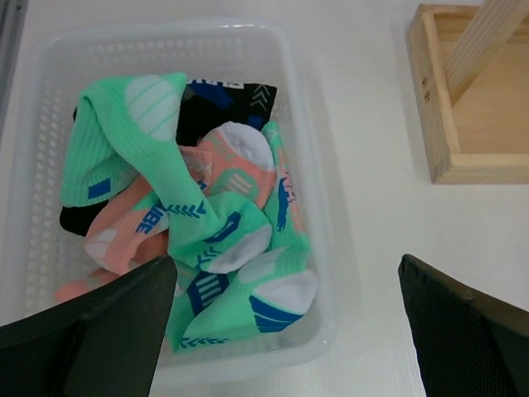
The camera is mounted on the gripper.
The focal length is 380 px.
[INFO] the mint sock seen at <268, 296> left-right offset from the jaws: 1.2 centimeters to the left
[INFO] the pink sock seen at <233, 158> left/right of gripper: left
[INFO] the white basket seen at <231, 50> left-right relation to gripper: left
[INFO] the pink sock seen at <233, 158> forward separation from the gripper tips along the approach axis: 20.8 centimeters
